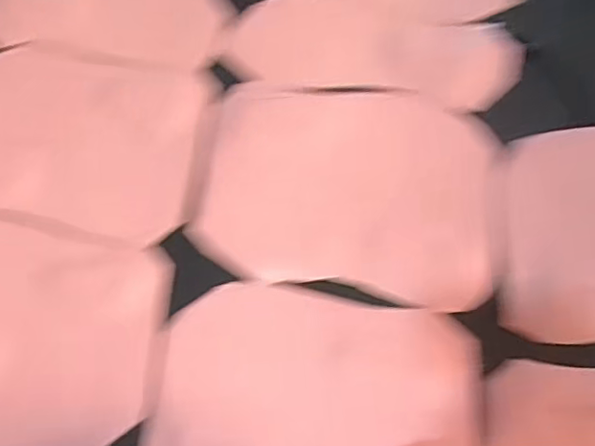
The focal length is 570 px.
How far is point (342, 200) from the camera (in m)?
0.487
